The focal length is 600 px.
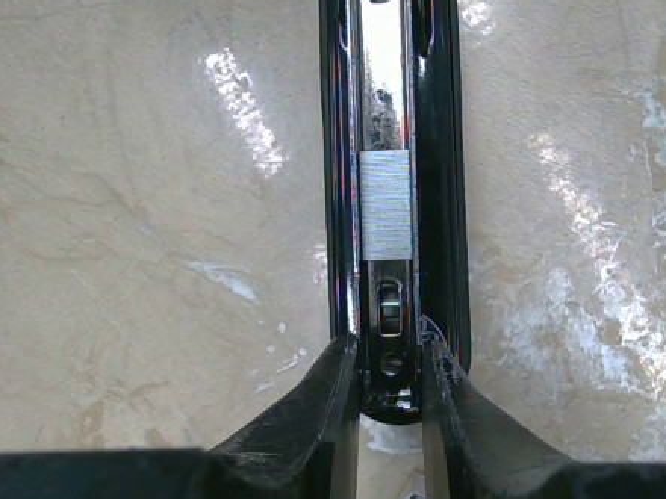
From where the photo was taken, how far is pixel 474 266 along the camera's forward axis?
0.173 meters

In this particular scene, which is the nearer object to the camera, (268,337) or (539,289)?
(539,289)

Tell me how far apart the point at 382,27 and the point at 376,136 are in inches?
0.95

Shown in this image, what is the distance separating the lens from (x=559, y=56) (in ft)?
0.532

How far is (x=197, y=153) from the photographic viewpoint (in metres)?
0.188

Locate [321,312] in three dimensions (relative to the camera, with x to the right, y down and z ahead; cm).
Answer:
(-0.3, 1.9, 18.5)

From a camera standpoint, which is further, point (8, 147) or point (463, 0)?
point (8, 147)

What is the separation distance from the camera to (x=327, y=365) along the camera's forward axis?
0.122m

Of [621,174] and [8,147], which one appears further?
[8,147]

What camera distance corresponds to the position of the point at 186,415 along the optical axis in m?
0.198

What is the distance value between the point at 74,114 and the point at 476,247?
0.428ft

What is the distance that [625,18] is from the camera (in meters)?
0.157

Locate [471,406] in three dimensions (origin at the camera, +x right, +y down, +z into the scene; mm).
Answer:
(23, 26, 95)

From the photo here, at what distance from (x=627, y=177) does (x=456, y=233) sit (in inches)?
2.01

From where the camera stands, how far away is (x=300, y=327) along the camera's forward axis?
0.613ft

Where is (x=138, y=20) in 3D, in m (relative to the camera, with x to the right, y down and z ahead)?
(-0.058, -0.068, 0.188)

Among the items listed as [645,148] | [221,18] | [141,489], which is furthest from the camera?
[221,18]

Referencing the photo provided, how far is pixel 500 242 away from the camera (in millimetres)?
171

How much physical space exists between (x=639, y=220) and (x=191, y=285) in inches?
5.37

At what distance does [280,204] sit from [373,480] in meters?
0.092

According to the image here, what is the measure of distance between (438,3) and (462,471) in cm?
13.0

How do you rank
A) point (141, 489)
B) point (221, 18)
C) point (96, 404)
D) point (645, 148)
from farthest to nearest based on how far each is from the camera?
point (96, 404) → point (221, 18) → point (645, 148) → point (141, 489)

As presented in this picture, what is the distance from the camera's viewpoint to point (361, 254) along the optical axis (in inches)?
5.28
